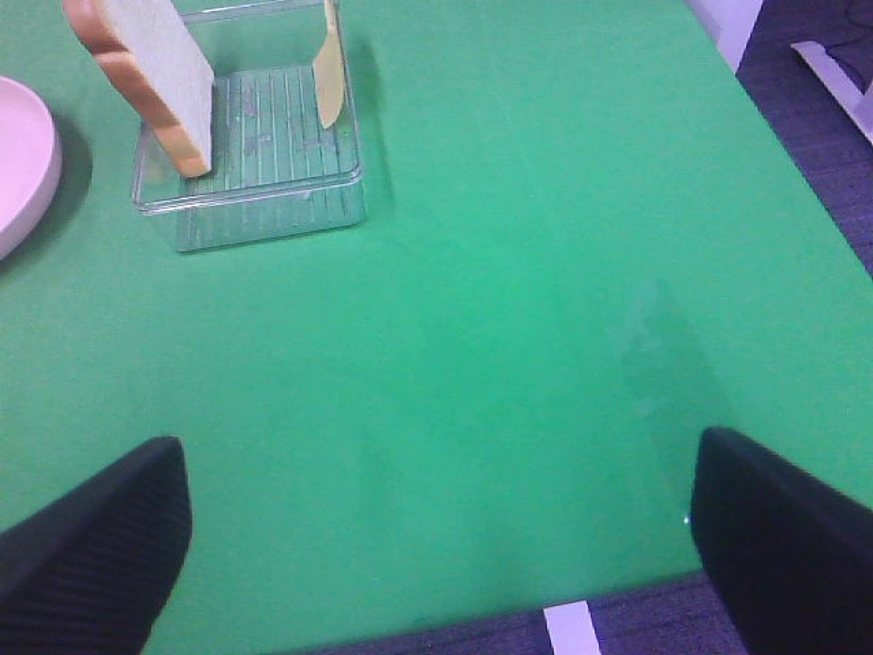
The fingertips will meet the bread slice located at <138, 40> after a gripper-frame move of 16.3cm left, 7.3cm up and 32.1cm forward.
